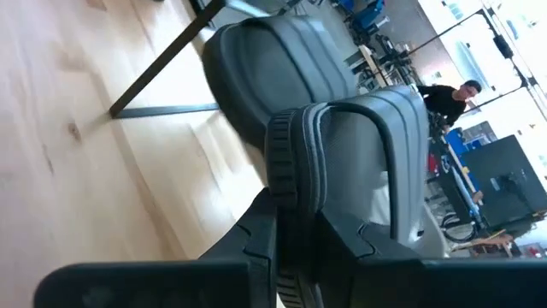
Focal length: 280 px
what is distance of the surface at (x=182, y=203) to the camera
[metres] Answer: It's 0.320 m away.
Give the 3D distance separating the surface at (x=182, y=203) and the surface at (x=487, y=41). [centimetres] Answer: 366.4 cm or so.
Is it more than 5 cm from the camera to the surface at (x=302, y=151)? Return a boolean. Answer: True
